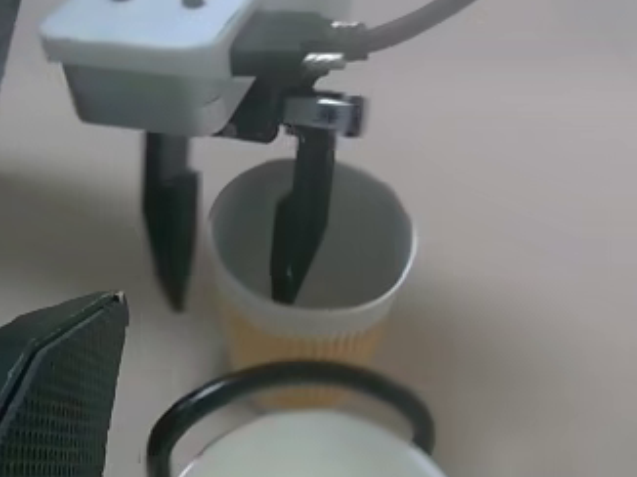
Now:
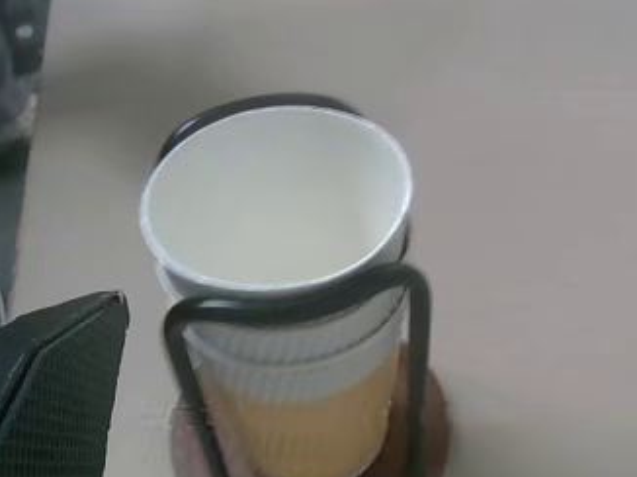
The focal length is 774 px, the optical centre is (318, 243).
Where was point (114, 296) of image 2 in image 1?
on the gripper
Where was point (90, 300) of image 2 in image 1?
on the gripper
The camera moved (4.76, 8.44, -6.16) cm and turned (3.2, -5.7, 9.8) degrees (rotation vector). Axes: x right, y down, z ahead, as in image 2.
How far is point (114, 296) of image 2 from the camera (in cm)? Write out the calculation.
Same point in image 1: it moves with the camera, so can't triangulate
Estimated depth ≈ 9.7 cm
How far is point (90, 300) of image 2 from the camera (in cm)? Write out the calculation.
Same point in image 1: it moves with the camera, so can't triangulate
Estimated depth ≈ 9.3 cm
